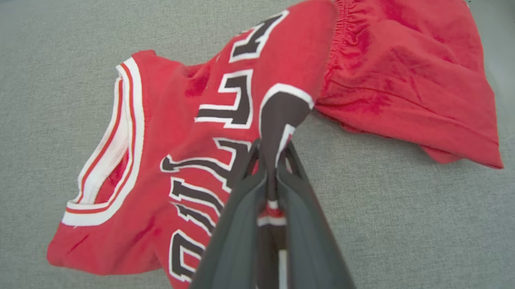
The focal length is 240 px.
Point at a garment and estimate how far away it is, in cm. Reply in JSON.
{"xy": [370, 55], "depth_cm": 17.9}
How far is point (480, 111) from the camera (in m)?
0.170
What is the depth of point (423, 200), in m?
0.194
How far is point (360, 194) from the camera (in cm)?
19.8
